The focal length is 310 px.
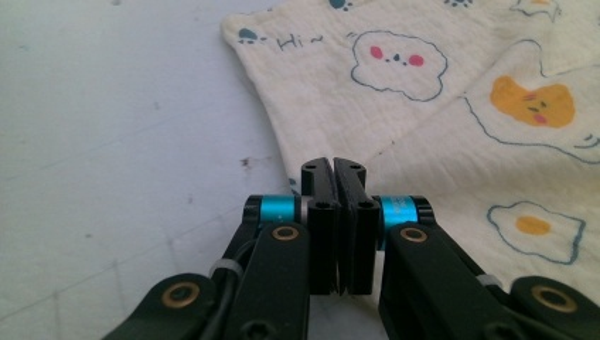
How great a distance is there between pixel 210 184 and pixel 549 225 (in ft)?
0.405

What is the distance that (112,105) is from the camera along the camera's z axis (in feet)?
0.494

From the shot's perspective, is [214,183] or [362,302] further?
[214,183]

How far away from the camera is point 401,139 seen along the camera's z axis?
0.128 m

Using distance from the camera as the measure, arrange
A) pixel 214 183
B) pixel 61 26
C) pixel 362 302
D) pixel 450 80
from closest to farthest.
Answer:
1. pixel 362 302
2. pixel 214 183
3. pixel 450 80
4. pixel 61 26

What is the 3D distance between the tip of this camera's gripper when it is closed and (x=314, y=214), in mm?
39

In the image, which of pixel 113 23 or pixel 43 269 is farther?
pixel 113 23

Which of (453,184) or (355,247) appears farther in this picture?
(453,184)

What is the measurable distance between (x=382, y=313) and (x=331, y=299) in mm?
28

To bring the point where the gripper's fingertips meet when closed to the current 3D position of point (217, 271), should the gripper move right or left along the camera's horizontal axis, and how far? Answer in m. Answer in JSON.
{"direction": "left", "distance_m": 0.027}

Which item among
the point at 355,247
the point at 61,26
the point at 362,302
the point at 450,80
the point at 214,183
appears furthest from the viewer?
the point at 61,26

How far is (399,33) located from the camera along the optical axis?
182mm

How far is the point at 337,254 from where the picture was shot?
8.2 centimetres

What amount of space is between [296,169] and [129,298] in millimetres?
73

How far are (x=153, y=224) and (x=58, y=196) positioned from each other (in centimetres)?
4.4

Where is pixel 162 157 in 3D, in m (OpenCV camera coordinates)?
(-0.061, -0.005, 0.135)

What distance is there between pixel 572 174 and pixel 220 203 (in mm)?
136

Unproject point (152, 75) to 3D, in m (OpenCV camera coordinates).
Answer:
(-0.078, -0.050, 0.162)

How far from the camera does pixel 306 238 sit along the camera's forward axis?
68mm

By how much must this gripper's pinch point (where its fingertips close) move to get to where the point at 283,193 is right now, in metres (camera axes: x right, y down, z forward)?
(-0.016, 0.001, -0.001)

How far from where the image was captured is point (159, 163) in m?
0.133

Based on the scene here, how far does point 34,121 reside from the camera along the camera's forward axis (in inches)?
5.71

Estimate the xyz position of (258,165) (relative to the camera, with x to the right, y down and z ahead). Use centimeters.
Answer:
(-1.8, -0.2, 13.3)

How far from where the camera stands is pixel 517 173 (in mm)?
114

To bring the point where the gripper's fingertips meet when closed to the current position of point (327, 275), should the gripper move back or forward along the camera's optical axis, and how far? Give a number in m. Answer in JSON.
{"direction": "back", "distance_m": 0.036}

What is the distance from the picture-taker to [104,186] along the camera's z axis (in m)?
0.127
